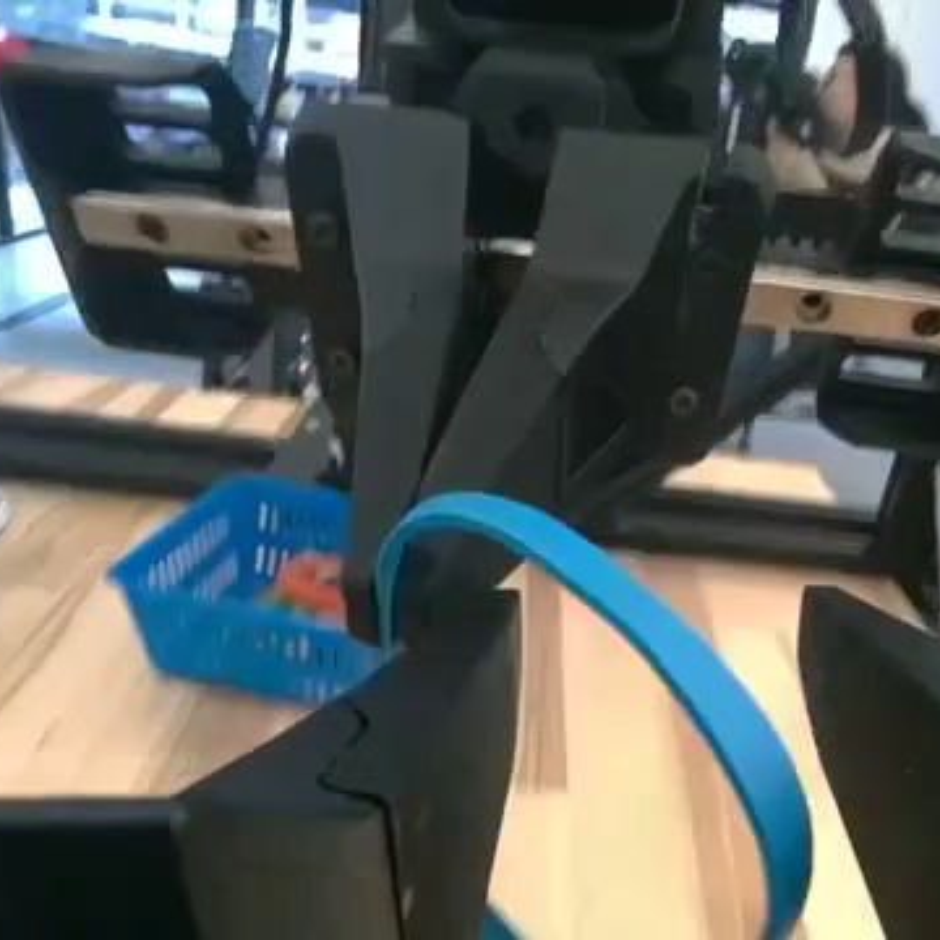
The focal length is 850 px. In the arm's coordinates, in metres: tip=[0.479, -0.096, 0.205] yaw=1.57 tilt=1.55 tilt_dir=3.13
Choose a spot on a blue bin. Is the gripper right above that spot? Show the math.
Blue bin: at (231, 641)
Spot straight below the gripper: below the image
Error right in the image ≈ -0.144 m
Error up in the image ≈ 0.221 m
Image right, in the arm's axes = (cos(yaw), sin(yaw)) = (cos(1.57), sin(1.57)) = (0.001, 1.000)
Image up, in the arm's axes = (-sin(yaw), cos(yaw)) = (-1.000, 0.001)
Move = error right · image right + error up · image up = -0.144 · (0.001, 1.000) + 0.221 · (-1.000, 0.001) = (-0.221, -0.144) m
New position = tip + move = (0.479, -0.096) + (-0.221, -0.144) = (0.258, -0.240) m
Distance to move = √((-0.221)² + (-0.144)²) = 0.264 m
Lined up (within 0.02 m)? 0.264 ≥ 0.02, so no
